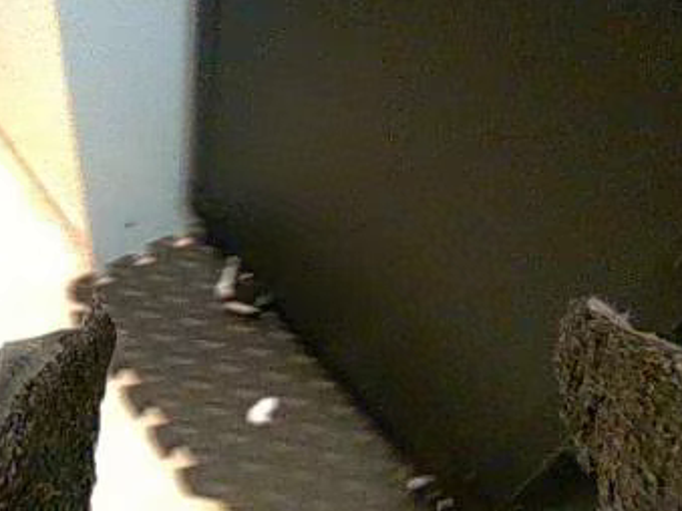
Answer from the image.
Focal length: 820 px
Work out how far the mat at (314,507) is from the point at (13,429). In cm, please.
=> about 74.0 cm
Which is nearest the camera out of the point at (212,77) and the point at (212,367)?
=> the point at (212,77)
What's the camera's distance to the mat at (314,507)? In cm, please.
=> about 77.6 cm
